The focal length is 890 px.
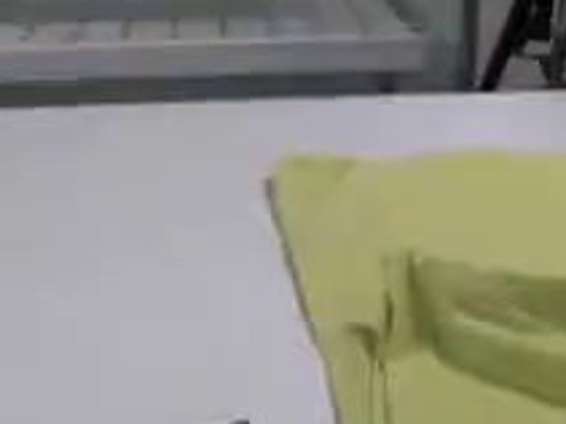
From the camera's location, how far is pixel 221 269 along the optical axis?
14.88 inches

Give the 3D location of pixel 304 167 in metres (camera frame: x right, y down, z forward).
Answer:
(0.013, -0.023, 0.474)

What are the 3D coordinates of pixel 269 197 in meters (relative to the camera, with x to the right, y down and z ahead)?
(-0.005, -0.007, 0.449)

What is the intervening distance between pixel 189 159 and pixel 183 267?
0.13 meters

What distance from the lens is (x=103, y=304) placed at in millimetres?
351

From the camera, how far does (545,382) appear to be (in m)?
0.29

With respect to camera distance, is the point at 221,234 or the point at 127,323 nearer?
the point at 127,323

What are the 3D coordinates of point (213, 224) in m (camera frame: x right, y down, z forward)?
(-0.031, 0.006, 0.420)

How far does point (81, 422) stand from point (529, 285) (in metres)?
0.16

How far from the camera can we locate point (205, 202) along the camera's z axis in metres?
0.44

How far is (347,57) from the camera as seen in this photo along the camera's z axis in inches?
40.45

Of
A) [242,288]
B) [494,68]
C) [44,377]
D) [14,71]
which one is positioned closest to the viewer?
[44,377]

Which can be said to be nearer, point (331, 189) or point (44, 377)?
point (44, 377)

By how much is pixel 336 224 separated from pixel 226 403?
0.462 feet

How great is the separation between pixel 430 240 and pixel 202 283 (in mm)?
103

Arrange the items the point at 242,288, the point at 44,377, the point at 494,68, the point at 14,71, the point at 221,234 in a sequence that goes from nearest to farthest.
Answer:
the point at 44,377
the point at 242,288
the point at 221,234
the point at 14,71
the point at 494,68

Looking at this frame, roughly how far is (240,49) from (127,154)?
20.89 inches

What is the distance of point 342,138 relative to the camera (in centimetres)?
53.3

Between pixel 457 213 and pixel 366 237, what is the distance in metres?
0.05

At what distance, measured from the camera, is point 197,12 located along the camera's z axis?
1.18 metres

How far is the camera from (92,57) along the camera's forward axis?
101.8 cm

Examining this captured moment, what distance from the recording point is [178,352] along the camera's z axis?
318 millimetres

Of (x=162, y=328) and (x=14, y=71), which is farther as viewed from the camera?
(x=14, y=71)
